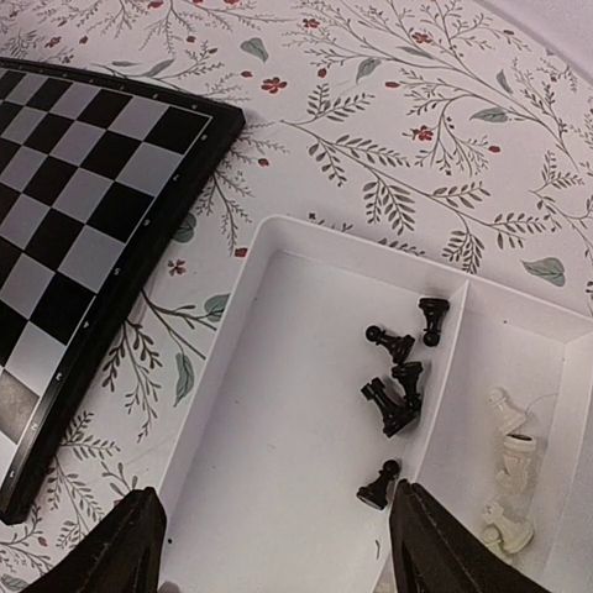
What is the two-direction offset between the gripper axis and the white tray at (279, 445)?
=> It's 4mm right and 63mm down in the gripper's frame.
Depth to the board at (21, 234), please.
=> Maybe 229mm.
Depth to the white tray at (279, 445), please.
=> Maybe 196mm.
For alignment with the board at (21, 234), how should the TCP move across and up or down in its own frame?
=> The sideways and vertical offset from the gripper's axis to the board at (21, 234) is 154mm left and 23mm up.
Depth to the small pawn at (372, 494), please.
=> Maybe 175mm.
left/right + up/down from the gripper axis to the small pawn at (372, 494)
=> To center the small pawn at (372, 494) on the tool axis, the gripper moves 47mm right and 71mm down.
